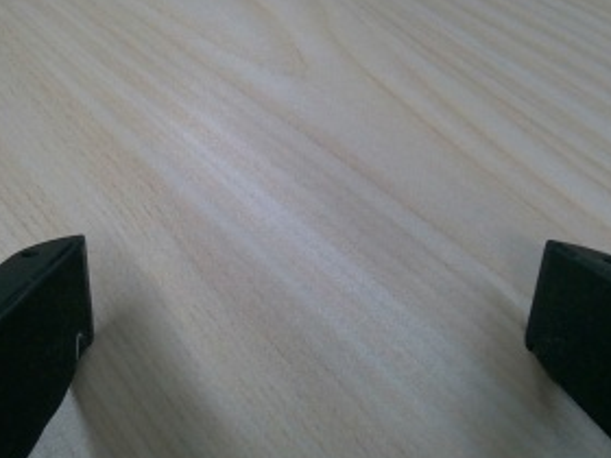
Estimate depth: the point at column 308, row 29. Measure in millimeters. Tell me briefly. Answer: Around 141 millimeters.
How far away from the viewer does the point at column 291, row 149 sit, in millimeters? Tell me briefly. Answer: Approximately 121 millimeters.
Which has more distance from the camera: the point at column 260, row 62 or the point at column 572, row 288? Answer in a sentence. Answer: That would be the point at column 260, row 62.
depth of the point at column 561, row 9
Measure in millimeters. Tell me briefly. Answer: 152 millimeters from the camera.
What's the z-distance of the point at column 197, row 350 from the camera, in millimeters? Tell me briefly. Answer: 96 millimeters.
